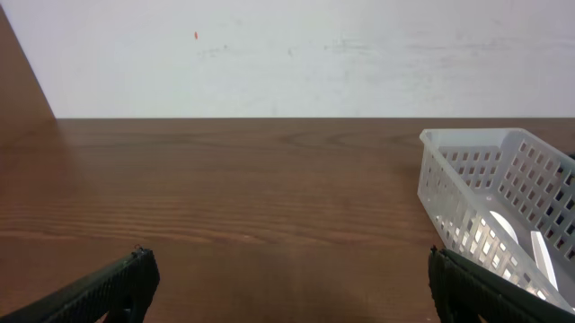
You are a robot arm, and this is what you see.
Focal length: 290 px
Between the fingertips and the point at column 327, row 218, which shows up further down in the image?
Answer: The fingertips
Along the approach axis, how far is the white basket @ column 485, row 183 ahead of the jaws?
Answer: About 26 cm
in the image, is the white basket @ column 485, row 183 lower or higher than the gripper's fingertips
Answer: Higher
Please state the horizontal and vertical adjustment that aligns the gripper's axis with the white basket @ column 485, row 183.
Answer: Right 26 cm, down 12 cm
